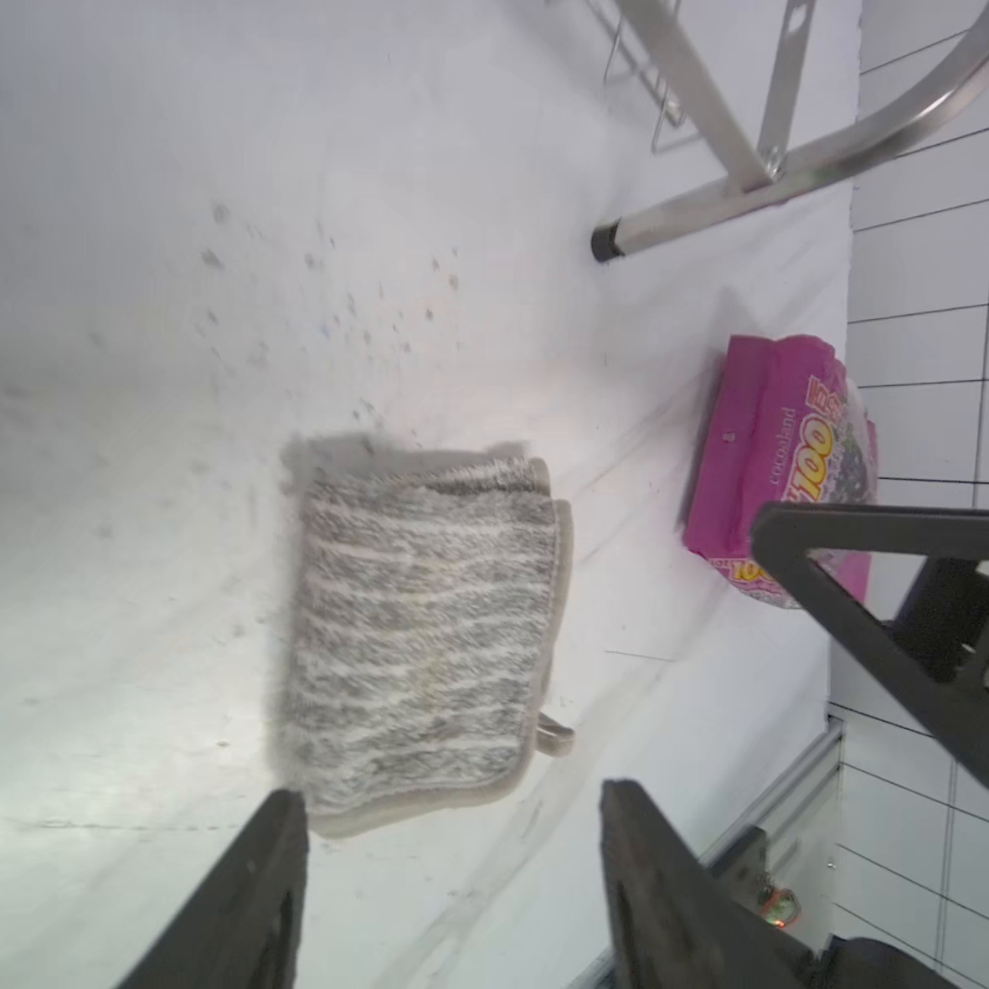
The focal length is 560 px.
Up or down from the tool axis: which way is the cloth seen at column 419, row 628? Down.
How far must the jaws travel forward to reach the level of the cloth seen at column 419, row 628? Roughly 0.099 metres.
